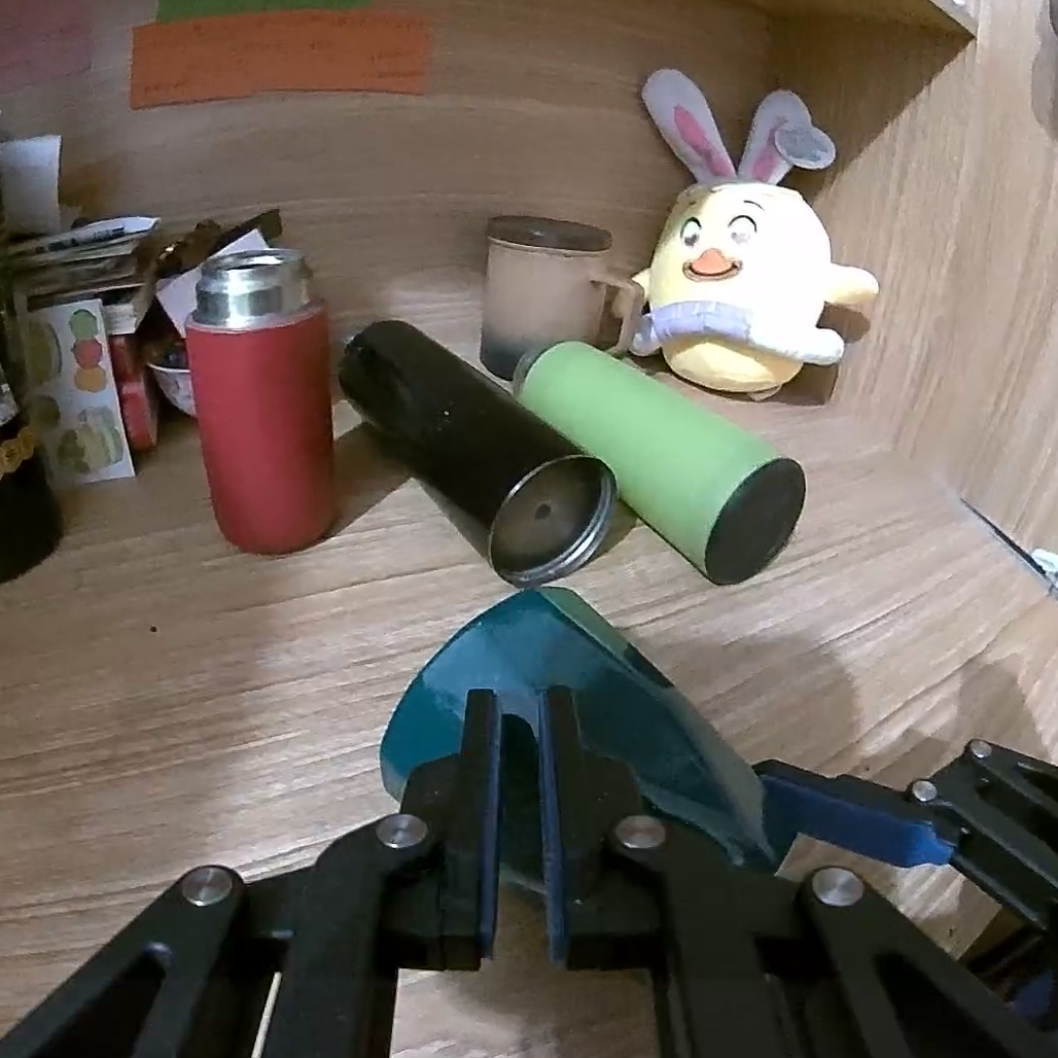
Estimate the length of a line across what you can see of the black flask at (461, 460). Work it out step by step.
Real size ≈ 5.7 cm
Edge pixels: (435, 495), (511, 396)
Size in pixels = √((511 − 435)² + (495 − 396)²) = 125 px
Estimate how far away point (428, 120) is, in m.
0.372
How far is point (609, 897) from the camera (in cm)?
7.0
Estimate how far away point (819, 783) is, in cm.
14.1
